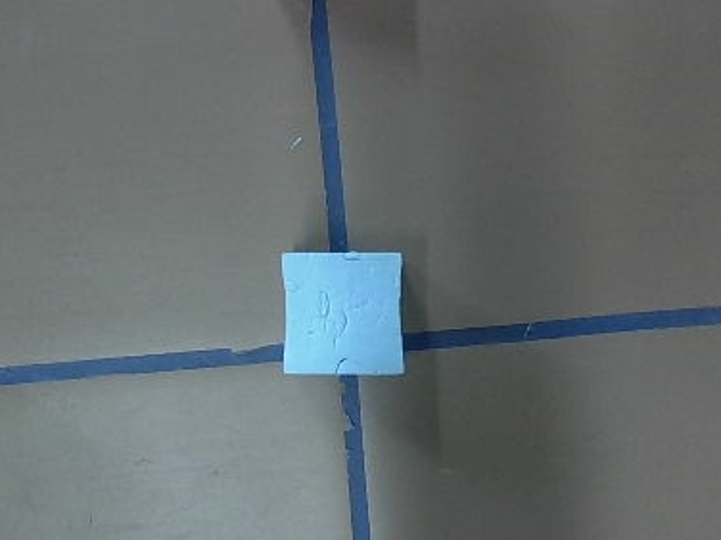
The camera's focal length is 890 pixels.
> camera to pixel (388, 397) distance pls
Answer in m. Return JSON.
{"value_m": 0.490}
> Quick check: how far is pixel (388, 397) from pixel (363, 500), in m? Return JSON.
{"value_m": 0.060}
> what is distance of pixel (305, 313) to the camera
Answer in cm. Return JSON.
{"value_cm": 43.0}
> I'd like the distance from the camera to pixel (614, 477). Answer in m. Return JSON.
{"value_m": 0.491}
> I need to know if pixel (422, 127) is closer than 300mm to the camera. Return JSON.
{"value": false}
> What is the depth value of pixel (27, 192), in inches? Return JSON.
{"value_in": 19.2}
